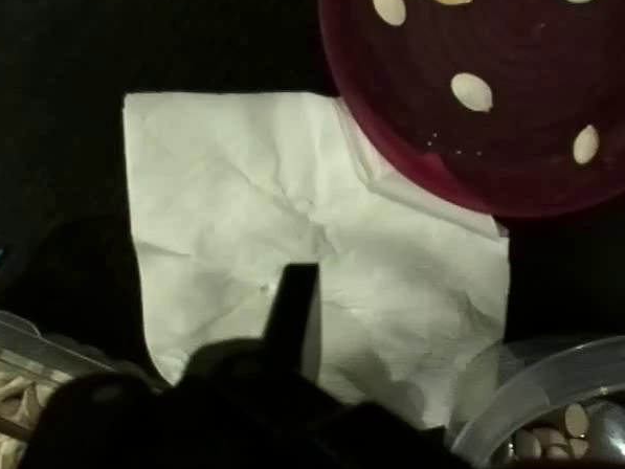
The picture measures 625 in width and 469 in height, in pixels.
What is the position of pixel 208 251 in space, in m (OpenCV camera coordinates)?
(-0.044, 0.007, 0.336)

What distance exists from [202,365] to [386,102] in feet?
0.733

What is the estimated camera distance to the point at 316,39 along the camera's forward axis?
0.320 m

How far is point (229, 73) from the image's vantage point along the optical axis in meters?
0.320

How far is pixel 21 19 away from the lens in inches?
11.98

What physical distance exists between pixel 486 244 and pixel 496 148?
0.150 feet

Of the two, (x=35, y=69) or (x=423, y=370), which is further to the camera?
(x=423, y=370)

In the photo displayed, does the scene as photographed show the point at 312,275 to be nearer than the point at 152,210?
Yes

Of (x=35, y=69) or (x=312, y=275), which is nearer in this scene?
(x=312, y=275)

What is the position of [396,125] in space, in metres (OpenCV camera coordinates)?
(0.037, -0.048, 0.330)

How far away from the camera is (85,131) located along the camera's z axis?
0.320 meters

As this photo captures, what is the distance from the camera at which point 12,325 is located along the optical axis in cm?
30.0

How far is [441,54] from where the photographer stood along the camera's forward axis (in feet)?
1.073

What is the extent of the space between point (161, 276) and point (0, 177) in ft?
0.246

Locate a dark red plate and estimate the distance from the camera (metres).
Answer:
(531, 57), 0.333 metres

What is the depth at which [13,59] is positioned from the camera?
30.8cm

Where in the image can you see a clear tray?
(19, 342)

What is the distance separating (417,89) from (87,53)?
0.444ft

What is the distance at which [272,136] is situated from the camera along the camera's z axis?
1.076 ft
